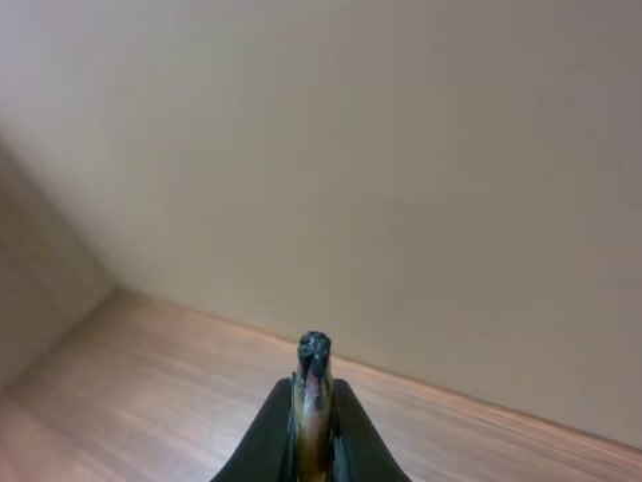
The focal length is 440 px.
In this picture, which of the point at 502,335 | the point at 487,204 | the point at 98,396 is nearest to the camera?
the point at 487,204

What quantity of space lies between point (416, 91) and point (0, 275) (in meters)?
0.83

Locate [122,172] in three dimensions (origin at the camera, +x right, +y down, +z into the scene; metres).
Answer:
(-0.248, -0.086, 0.535)

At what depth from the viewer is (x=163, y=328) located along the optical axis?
74.3 centimetres

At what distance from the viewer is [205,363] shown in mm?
641

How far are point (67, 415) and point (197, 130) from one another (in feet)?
1.75

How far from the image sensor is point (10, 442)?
2.167 ft

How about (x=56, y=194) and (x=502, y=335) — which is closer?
(x=502, y=335)

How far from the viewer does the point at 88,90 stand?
0.45 m

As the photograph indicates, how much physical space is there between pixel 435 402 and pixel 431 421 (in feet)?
0.07

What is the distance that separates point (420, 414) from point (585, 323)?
0.708 feet

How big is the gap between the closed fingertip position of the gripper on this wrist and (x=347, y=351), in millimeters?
455

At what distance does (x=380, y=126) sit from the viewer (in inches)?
11.12

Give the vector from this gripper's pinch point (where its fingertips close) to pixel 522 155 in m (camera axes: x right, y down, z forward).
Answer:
(0.115, -0.083, 0.150)

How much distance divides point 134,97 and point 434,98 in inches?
11.70

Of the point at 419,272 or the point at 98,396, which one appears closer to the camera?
the point at 419,272

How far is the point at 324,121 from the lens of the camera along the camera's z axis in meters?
0.30

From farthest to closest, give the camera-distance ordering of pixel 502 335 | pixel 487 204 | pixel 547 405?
pixel 547 405 > pixel 502 335 > pixel 487 204

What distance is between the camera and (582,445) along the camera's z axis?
1.260ft

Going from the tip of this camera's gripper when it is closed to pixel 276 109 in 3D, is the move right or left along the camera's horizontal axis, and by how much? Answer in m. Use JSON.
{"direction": "left", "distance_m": 0.031}

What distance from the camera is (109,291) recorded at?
913mm

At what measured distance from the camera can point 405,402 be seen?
478 millimetres

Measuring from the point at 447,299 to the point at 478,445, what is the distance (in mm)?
162

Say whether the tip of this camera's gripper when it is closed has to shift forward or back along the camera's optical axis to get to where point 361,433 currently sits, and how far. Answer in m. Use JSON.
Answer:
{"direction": "back", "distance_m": 0.026}

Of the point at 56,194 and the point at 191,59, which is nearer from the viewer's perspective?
the point at 191,59

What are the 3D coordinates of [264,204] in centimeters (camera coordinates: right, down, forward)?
(-5.4, -3.5, 41.5)

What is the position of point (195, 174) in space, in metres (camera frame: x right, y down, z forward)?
(-0.129, -0.069, 0.447)
